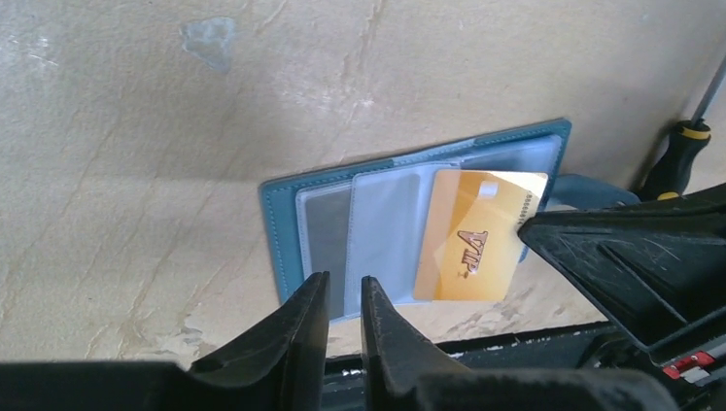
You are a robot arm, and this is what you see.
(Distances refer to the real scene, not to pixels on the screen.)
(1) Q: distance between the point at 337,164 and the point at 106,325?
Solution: 12.6 centimetres
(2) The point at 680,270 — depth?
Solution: 18.3 centimetres
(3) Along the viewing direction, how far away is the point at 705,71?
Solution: 23.3 centimetres
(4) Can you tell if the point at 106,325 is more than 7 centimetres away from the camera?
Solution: yep
